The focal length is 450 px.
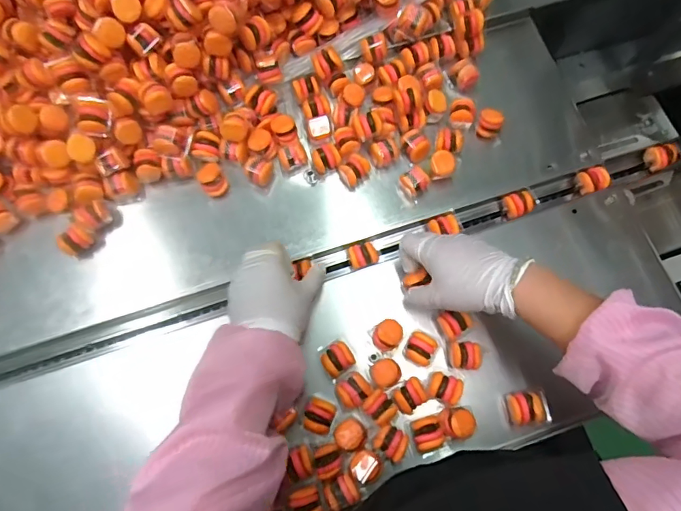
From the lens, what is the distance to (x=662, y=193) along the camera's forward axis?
0.560 meters

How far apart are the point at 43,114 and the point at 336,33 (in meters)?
0.348

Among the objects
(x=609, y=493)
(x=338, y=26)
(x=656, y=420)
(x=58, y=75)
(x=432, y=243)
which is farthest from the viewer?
(x=338, y=26)

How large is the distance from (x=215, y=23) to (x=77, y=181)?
233mm

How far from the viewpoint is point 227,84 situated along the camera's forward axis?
0.542m

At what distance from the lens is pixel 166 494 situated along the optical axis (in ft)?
1.078

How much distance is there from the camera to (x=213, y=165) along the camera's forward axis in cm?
53.9

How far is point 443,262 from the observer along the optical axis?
0.431 metres

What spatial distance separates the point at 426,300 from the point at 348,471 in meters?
0.184

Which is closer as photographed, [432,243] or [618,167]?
[432,243]

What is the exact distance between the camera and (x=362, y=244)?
52.3 cm

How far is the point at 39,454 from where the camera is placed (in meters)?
0.470

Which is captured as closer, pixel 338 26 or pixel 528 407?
pixel 528 407

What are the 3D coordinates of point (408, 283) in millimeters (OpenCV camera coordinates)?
(74, 31, 490)

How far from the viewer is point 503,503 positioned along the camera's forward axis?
0.872ft

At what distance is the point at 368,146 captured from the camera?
553 mm

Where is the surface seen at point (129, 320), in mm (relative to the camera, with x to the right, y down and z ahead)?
(-253, 78, 560)

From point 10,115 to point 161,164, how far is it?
0.148 m

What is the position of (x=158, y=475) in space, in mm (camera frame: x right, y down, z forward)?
(-134, 163, 343)

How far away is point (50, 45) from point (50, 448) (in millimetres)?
421

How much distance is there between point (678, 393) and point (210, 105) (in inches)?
20.84

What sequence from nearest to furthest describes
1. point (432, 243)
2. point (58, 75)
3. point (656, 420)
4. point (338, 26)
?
point (656, 420) → point (432, 243) → point (58, 75) → point (338, 26)

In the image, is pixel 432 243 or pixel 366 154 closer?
pixel 432 243
